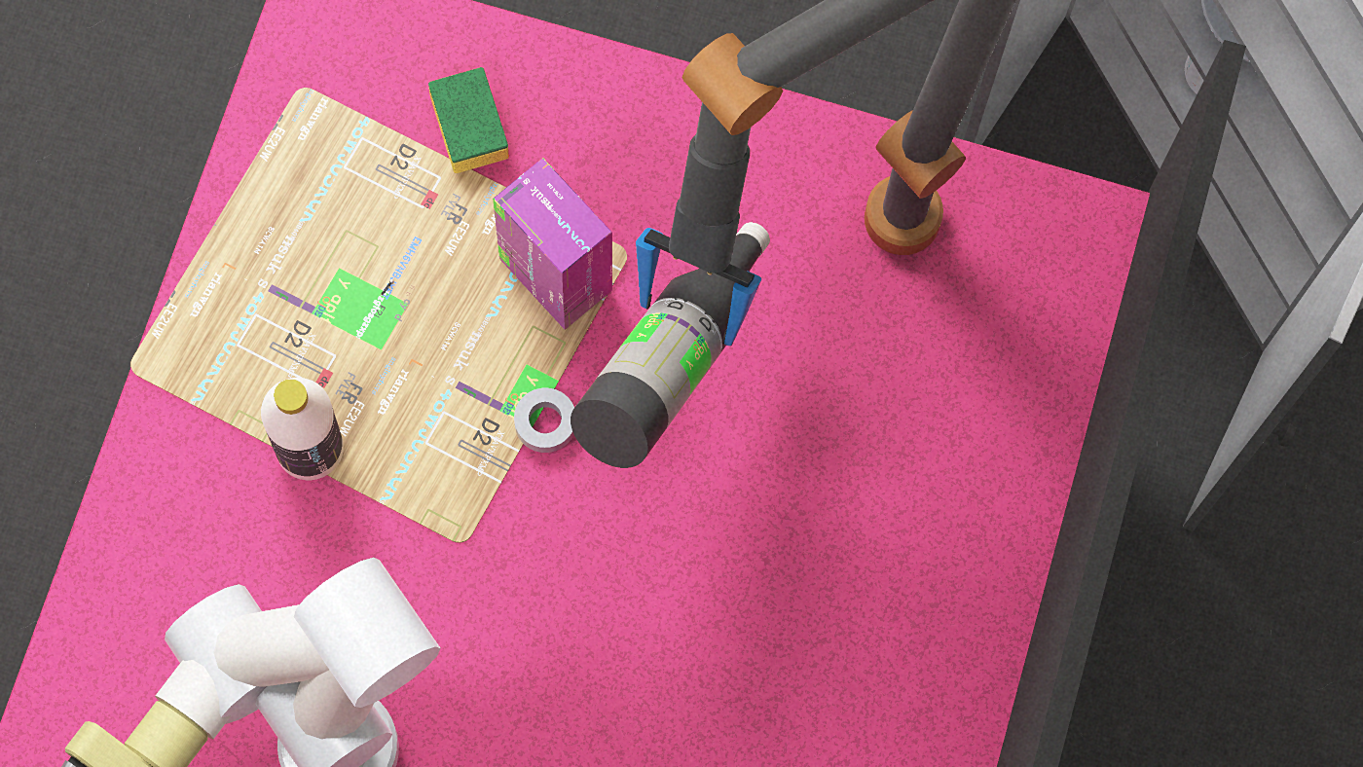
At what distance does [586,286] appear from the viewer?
2.83 metres

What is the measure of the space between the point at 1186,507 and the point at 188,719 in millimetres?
1526

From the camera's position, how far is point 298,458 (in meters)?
2.78

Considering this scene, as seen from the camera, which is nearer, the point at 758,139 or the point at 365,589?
the point at 365,589

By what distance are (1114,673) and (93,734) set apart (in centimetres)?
148.1

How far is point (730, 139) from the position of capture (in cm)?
248.2

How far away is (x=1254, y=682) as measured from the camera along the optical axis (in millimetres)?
3618

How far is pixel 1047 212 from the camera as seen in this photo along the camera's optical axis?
2952mm

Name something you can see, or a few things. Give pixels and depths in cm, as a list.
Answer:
- sponge (468,120): 292.4 cm
- bottle (661,361): 259.8 cm

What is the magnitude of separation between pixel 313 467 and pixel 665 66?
55.0 cm

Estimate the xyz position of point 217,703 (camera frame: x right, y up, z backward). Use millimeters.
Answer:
(-407, -280, -2596)

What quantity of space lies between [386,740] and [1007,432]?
687mm

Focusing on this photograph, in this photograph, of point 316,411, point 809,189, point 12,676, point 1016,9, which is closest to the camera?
point 316,411

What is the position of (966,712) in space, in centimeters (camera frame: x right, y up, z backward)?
(27.0, -31.1, -280.6)

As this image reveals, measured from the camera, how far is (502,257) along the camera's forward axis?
9.524 ft

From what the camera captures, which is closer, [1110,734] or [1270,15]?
[1270,15]

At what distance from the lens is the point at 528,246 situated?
2.77 metres

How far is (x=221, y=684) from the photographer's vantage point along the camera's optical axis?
2591 millimetres
